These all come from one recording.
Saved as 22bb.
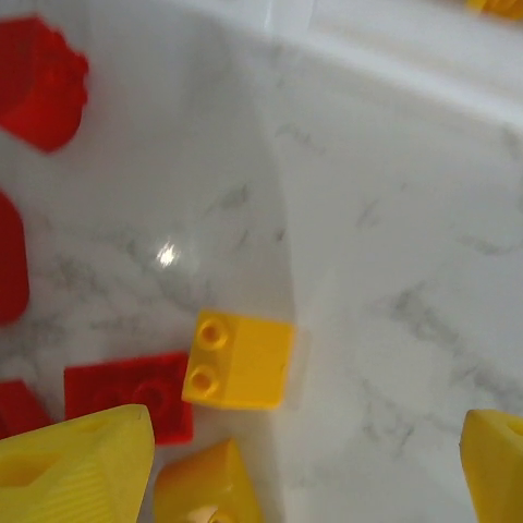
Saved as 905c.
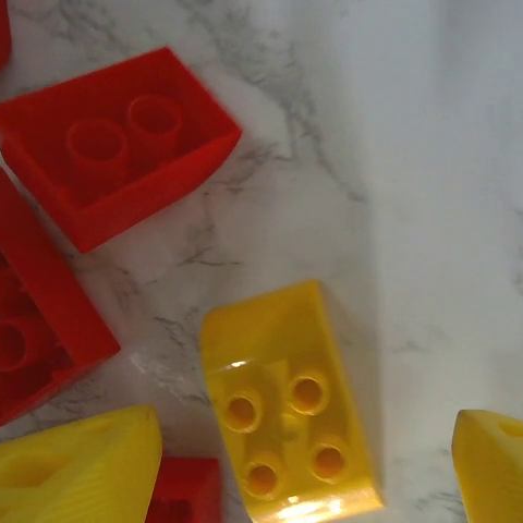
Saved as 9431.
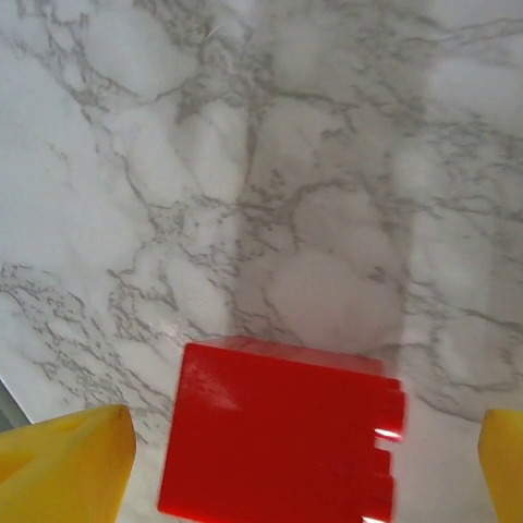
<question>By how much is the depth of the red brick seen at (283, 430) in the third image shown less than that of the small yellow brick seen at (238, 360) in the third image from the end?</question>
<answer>7.3 cm</answer>
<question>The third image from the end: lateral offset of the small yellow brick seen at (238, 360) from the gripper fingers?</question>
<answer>Left 2.4 cm</answer>
